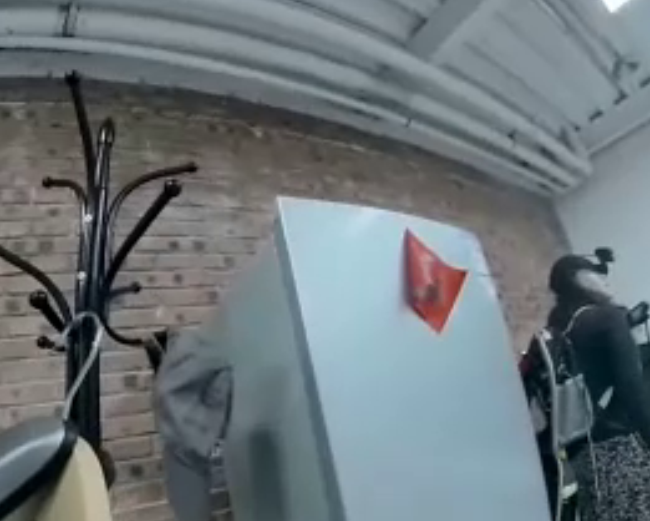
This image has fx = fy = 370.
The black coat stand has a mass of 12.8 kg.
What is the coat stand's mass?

The coat stand has a mass of 12.8 kg.

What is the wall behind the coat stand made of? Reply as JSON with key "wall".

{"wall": "brick"}

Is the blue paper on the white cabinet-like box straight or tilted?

The paper is red, not blue.

If you measured straight from the spot at pixel 434,407 to the spot at pixel 227,11 with a ruler, what would you get? Answer in a sentence.

The distance of the spot at pixel 434,407 from the spot at pixel 227,11 is about 1.436 m.

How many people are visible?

One person.

If I'm looking through this camera, how far away is the spot at pixel 133,412? Answer in a sentence.

Relative to the camera, the spot at pixel 133,412 sits at a depth of 0.888 m.

The rack @ 88,267 is how far from the spot at pixel 541,504? Reply in plain English.

Straight-line distance, the spot at pixel 541,504 to the rack @ 88,267: 0.940 m.

